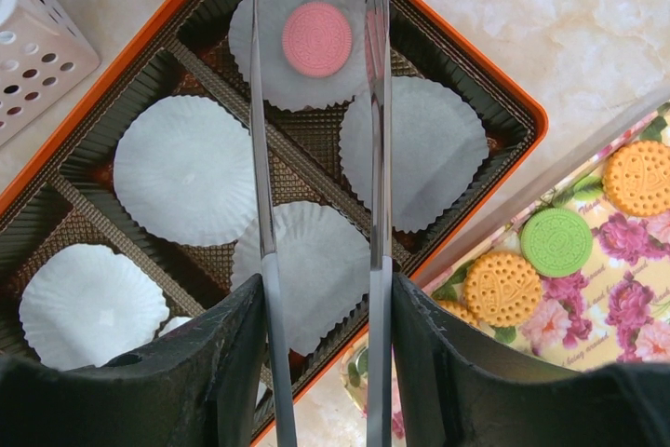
**If the cookies slid steadily leftward across the picture while the pink cookie stayed put, would their side-to-side gap shrink at first?**
Yes

**On a round trip from its current spot to the cookies and back, does the gripper's outbound leg head left in the camera view?**
No

